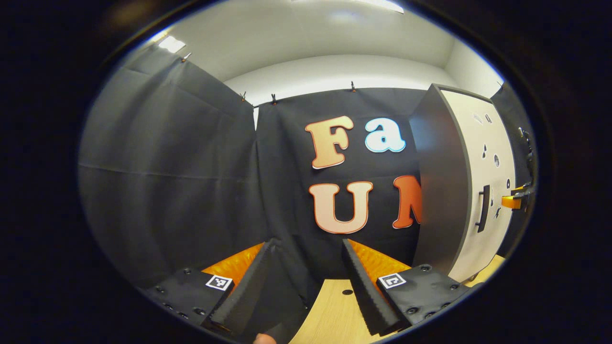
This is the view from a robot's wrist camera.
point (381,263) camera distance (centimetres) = 8.5
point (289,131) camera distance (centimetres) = 92.3
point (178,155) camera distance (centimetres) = 36.7
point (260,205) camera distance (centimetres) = 82.7
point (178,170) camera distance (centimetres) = 36.6
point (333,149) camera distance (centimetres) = 83.1
